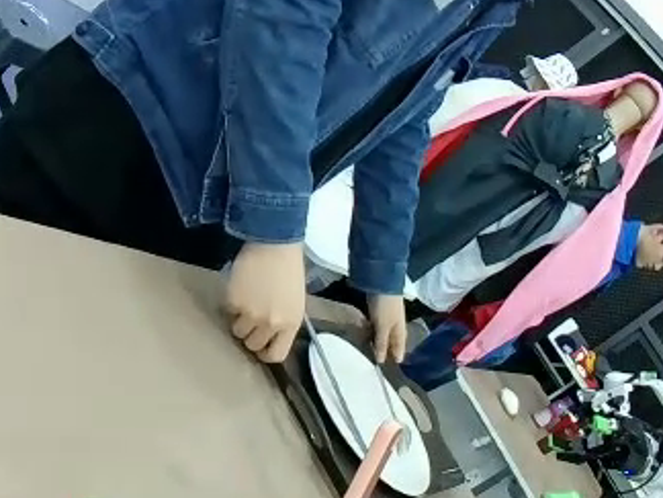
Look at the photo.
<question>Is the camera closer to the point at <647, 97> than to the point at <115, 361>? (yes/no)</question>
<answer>No</answer>
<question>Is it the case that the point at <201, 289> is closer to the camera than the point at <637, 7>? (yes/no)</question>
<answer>Yes</answer>
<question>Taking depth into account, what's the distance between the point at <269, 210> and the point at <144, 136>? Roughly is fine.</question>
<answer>201 mm</answer>
